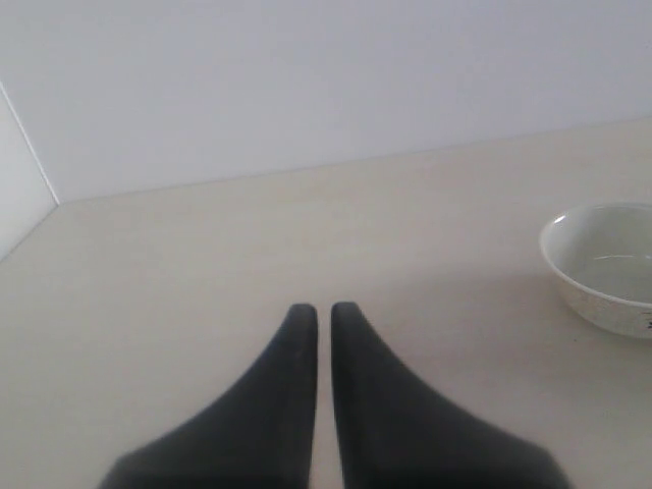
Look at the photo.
Seen from the camera, point (507,123) lies at a depth of 26.4 inches.
Of point (603,403) and point (234,255), the camera is closer to point (603,403).
The distance between the camera and point (375,443) comes out to 2.4 inches.
Seen from the camera, point (366,87) lies further off than point (480,271) by about 8.1 inches.
Straight-line distance, point (358,171) to point (234,255): 8.6 inches.
The segment joining point (366,87) and point (480,271) has a length of 12.2 inches.
The vector from point (507,123) to point (375,443) has a length of 26.5 inches.
